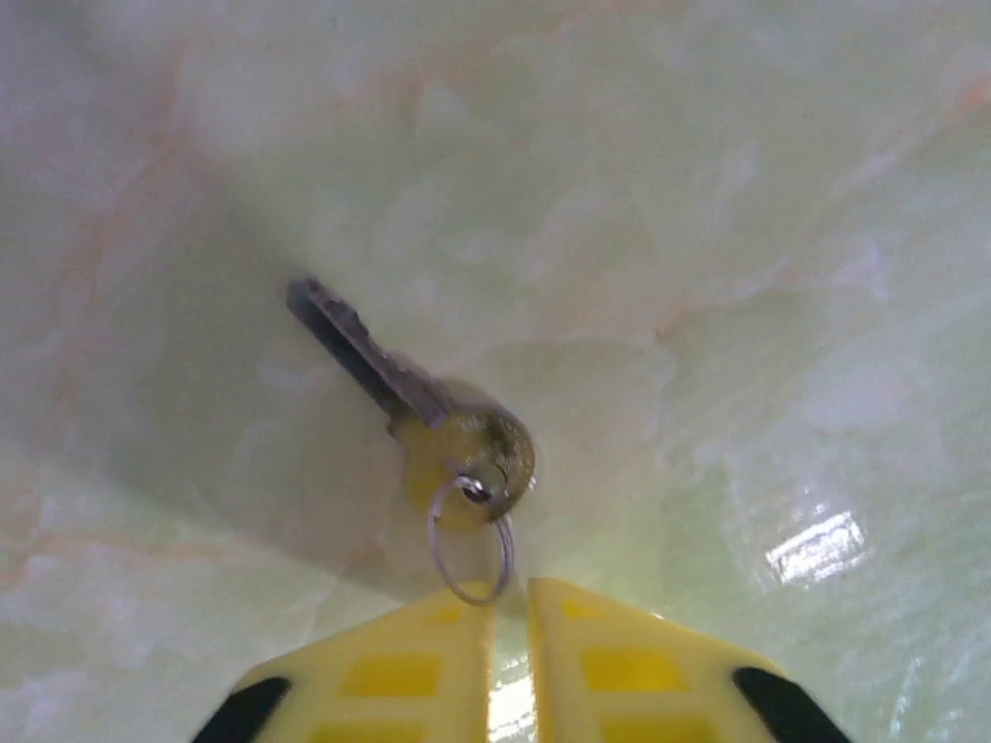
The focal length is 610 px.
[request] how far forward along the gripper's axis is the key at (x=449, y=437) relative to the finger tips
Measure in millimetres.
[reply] 7 millimetres
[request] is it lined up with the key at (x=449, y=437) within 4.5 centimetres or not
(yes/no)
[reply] yes
